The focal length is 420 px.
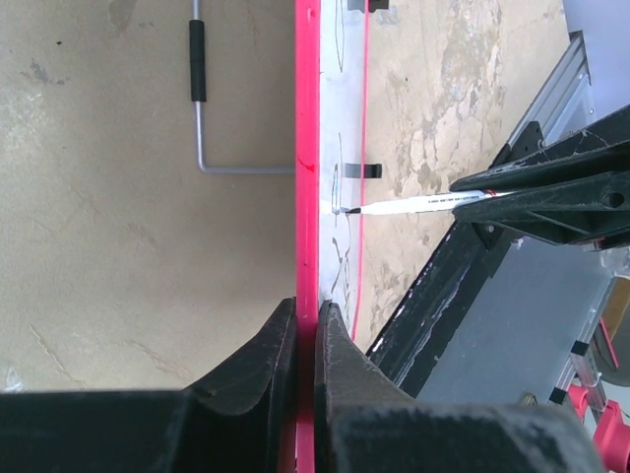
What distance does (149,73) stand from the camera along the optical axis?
0.28 metres

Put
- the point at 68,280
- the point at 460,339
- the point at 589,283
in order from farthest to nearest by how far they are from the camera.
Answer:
the point at 589,283 > the point at 460,339 > the point at 68,280

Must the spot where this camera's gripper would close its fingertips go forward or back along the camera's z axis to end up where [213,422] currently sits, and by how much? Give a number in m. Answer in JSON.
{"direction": "back", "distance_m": 0.105}

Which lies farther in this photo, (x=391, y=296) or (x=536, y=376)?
(x=536, y=376)

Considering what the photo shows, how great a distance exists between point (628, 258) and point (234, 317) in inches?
34.86

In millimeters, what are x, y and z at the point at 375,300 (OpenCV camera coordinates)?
(66, 68, 453)

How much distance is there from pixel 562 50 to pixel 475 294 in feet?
1.36

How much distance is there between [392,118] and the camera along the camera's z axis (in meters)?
0.43

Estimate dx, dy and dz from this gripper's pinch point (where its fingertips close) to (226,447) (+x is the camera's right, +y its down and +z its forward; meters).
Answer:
(-0.008, -0.001, -0.100)

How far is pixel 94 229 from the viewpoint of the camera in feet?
0.90

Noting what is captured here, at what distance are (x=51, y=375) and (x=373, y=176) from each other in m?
0.28

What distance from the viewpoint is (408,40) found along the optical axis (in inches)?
16.78

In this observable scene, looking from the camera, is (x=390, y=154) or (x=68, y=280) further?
(x=390, y=154)

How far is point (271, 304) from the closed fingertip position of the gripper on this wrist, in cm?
22.4

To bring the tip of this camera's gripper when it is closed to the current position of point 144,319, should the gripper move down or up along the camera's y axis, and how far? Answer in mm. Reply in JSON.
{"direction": "down", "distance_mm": 33}

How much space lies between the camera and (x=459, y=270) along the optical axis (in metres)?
0.54

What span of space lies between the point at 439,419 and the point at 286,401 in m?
0.07

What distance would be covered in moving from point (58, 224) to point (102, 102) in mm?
79

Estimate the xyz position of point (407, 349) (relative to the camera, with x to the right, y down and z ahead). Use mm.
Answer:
(108, 132, 490)

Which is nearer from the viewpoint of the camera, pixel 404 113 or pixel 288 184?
pixel 288 184

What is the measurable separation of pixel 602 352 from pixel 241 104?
3.866ft

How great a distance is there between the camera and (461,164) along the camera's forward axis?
517mm

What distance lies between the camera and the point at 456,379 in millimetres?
569

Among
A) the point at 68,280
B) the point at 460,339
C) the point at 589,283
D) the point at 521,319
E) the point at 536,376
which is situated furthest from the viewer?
the point at 589,283

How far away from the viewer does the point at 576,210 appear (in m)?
0.23

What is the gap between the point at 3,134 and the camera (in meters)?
0.24

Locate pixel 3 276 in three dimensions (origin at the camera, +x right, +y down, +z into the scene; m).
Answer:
(-0.179, 0.023, 0.248)
